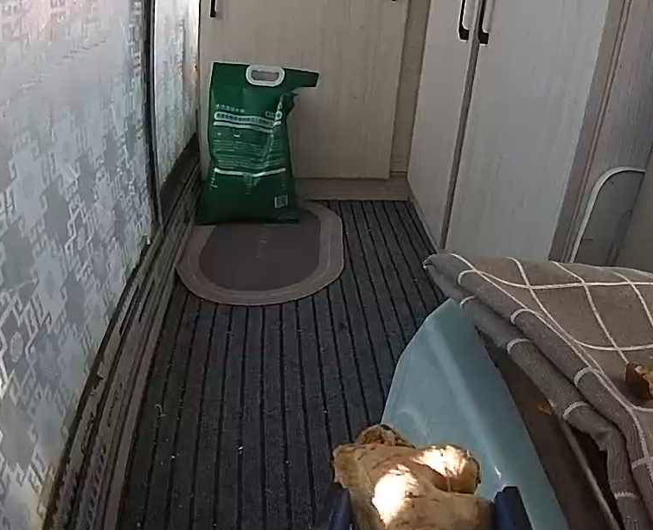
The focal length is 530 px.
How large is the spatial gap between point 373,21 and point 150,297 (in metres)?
0.877

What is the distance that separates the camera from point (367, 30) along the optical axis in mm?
1300

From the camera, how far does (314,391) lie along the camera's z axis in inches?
33.06

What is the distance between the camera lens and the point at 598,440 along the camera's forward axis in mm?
147

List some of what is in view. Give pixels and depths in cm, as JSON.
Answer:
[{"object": "oval mat", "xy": [261, 259], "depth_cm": 121.3}, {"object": "green sack", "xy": [247, 147], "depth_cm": 131.8}, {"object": "floor", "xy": [252, 398], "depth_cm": 82.5}, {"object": "pale blue bin", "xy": [425, 381], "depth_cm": 26.8}]

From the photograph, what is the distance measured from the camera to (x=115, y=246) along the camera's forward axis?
795 millimetres

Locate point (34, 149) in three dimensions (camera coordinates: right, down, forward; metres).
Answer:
(-0.314, -0.135, 0.499)

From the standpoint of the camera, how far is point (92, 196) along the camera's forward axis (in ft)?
2.251

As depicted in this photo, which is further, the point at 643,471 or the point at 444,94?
the point at 444,94

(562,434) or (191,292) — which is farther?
(191,292)

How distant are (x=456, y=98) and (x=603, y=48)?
1.757ft

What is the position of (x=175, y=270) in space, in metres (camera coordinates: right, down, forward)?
(-0.335, 0.002, 1.146)

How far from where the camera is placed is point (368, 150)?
4.835 ft

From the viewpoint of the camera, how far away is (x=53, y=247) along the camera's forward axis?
1.834ft

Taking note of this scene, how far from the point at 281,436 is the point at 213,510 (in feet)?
0.527

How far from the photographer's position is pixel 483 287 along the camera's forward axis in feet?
0.731

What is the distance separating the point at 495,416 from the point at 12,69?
1.682 ft

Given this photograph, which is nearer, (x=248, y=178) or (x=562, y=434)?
(x=562, y=434)
